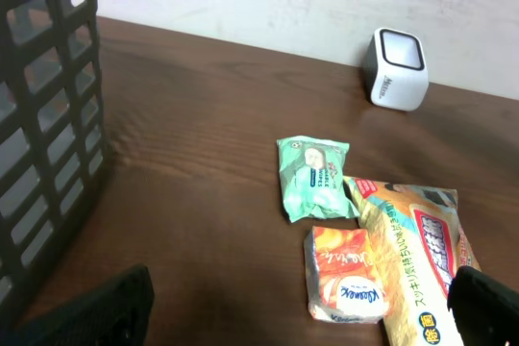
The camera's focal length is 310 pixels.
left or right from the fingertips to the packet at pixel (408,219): right
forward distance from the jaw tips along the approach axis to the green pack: 22.3 cm
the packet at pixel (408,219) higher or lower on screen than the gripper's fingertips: higher
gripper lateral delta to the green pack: right: 1.4 cm
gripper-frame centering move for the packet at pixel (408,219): right: 9.1 cm / down: 7.6 cm
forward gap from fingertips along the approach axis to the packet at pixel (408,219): 14.5 cm
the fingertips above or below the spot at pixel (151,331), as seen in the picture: above
